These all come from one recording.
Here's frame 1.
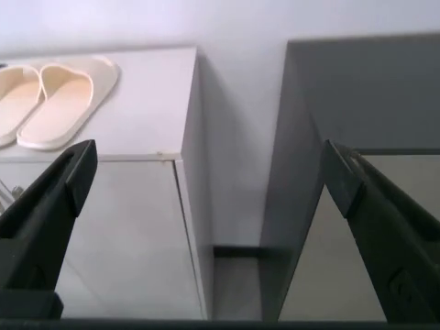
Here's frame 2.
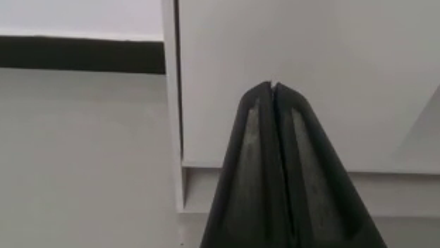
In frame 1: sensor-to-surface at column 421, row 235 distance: 8.7 centimetres
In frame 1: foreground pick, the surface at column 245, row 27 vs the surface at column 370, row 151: the surface at column 370, row 151
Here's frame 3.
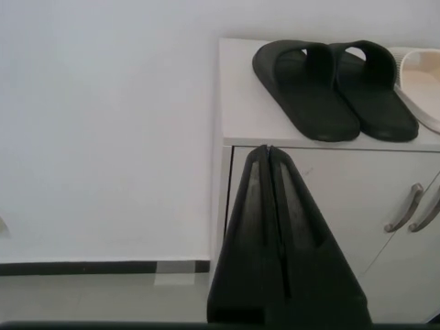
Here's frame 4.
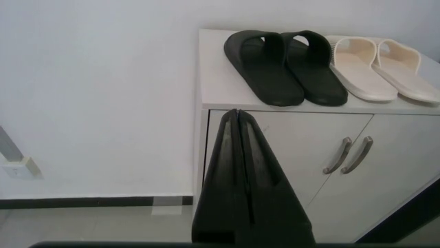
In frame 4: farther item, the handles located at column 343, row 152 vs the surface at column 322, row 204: the surface at column 322, row 204
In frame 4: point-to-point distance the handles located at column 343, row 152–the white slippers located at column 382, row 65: 18.2 centimetres
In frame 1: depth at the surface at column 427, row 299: 7.3 centimetres
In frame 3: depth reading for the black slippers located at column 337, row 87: 35.6 centimetres
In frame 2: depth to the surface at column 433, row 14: 37.3 centimetres
